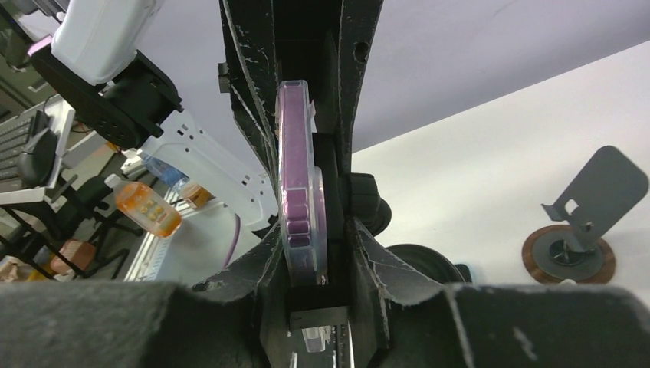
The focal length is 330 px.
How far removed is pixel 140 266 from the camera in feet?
2.771

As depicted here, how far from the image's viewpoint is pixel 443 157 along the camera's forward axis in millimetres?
619

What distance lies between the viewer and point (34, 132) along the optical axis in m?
0.575

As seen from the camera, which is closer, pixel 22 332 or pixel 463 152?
pixel 22 332

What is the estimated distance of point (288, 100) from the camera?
12.5 cm

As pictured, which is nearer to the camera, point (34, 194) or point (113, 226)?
point (34, 194)

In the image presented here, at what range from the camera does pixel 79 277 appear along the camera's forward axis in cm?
257.0

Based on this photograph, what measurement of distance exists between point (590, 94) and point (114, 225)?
3.074 meters

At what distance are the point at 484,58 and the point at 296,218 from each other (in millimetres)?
704

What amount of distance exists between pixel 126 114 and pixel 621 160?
51.2cm

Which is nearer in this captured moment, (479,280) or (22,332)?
(22,332)

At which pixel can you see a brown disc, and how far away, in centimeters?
(565, 267), 39.4 centimeters

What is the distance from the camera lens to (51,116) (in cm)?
57.3

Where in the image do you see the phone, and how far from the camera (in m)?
(295, 169), 0.103 m

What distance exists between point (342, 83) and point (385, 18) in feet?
1.747

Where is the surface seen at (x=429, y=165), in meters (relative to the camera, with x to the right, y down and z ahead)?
(0.200, -0.036, 0.622)

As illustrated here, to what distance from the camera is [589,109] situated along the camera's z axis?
1.776 ft

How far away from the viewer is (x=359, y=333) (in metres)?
0.088

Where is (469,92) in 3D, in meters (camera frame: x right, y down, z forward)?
(0.315, -0.200, 0.711)
